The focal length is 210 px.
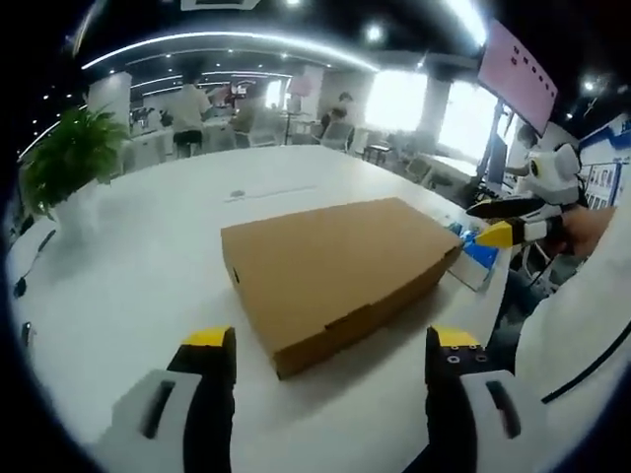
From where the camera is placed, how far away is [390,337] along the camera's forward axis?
230 mm

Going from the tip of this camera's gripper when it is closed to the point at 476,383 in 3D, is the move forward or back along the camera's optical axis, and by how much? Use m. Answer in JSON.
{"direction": "back", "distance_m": 0.075}

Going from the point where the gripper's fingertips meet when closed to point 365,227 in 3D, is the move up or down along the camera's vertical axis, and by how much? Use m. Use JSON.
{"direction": "up", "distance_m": 0.067}

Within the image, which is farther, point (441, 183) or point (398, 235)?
point (441, 183)

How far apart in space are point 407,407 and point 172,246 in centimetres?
42.1

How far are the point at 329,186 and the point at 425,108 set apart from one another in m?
3.730

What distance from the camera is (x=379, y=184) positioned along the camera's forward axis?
70.1 cm

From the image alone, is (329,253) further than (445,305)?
No

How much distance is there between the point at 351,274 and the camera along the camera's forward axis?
0.606 feet

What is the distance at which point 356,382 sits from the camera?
17.9 centimetres

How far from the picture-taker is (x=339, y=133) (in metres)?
2.777

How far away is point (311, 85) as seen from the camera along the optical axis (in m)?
2.930

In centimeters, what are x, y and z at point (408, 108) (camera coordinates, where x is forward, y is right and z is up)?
(316.8, 155.1, 249.3)

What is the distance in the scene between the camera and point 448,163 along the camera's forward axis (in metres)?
1.927

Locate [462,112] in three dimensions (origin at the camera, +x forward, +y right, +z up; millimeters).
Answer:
(2516, 2339, 2193)

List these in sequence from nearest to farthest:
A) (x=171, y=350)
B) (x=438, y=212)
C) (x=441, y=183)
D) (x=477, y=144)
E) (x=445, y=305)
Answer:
(x=171, y=350), (x=445, y=305), (x=438, y=212), (x=441, y=183), (x=477, y=144)

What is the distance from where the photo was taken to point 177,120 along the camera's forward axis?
1.618 metres

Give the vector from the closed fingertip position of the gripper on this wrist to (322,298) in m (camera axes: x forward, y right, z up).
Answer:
(0.034, 0.000, 0.006)

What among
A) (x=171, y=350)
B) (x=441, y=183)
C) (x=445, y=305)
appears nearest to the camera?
(x=171, y=350)

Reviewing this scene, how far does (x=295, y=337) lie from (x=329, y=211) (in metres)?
0.183

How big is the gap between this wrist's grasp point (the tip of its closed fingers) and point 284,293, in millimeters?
45

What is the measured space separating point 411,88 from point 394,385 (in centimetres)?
442.9

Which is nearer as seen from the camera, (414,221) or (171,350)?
(171,350)

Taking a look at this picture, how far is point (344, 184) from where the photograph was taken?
2.113 feet

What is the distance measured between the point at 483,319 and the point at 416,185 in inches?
25.74

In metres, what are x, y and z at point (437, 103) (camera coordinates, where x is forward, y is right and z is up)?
(2.778, 1.990, 2.459)

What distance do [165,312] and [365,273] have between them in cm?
25.3
